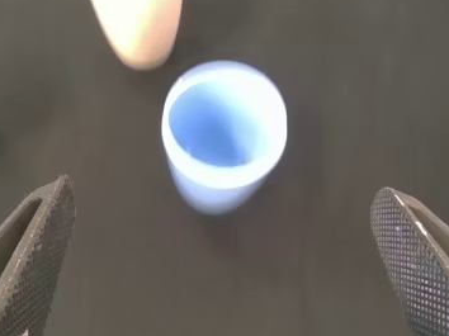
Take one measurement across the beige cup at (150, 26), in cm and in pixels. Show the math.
True span ≈ 6.5 cm
Opposite edges: (100, 26), (178, 26)
Apparent span = 178 − 100 = 78 px
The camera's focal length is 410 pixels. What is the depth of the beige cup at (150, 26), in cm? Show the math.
Depth = focal length × true span / apparent span = 410 × 6.5 / 78 = 34.2 cm
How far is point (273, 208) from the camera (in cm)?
35.1
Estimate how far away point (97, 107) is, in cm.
37.4
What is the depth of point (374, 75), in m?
0.389
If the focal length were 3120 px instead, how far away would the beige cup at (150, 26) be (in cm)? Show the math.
Depth = focal length × true span / apparent span = 3120 × 6.5 / 78 = 260.0 cm
